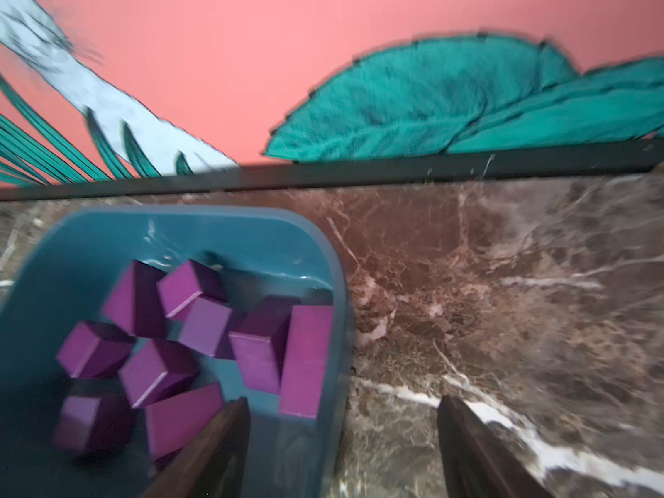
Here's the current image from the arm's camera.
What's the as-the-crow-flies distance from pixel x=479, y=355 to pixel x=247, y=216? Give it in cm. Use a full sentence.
As the crow flies, pixel x=479, y=355 to pixel x=247, y=216 is 14.7 cm.
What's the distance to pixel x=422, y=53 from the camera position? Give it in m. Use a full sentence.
Looking through the camera, pixel x=422, y=53 is about 0.171 m away.
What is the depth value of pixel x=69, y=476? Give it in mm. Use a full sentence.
From the lens, pixel x=69, y=476 is about 178 mm away.
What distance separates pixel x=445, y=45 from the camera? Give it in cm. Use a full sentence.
From the lens, pixel x=445, y=45 is about 16.5 cm away.
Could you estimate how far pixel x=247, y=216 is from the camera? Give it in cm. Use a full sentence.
The depth of pixel x=247, y=216 is 15.4 cm.
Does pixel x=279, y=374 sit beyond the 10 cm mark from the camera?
yes
